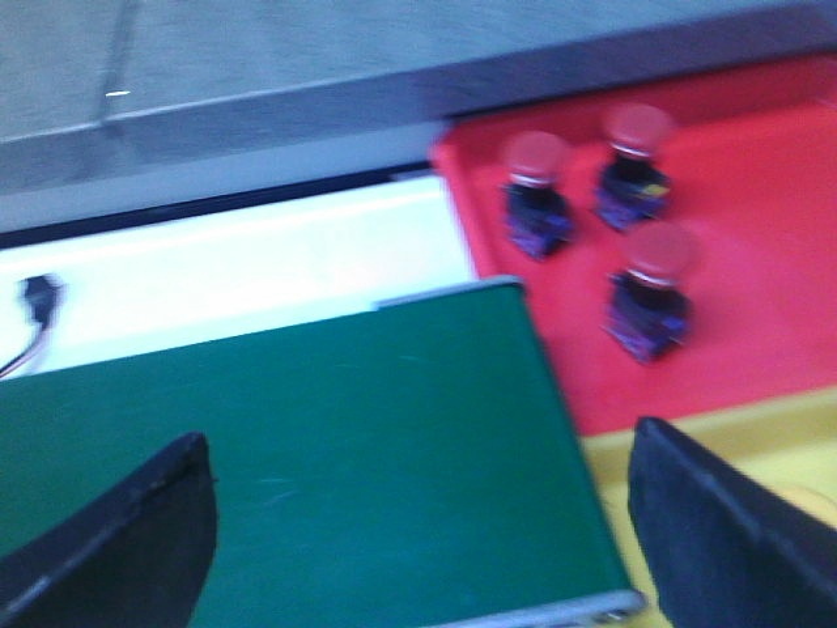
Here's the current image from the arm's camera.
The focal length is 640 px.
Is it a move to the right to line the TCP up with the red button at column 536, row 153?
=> Yes.
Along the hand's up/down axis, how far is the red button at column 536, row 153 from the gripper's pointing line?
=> 0.018 meters up.
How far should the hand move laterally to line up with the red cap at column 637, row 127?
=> 0.126 meters right.
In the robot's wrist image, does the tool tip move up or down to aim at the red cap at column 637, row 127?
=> Up.
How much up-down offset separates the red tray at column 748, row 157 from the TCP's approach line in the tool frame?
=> 0.003 meters up.
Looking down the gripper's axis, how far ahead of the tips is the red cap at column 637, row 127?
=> 0.295 meters.
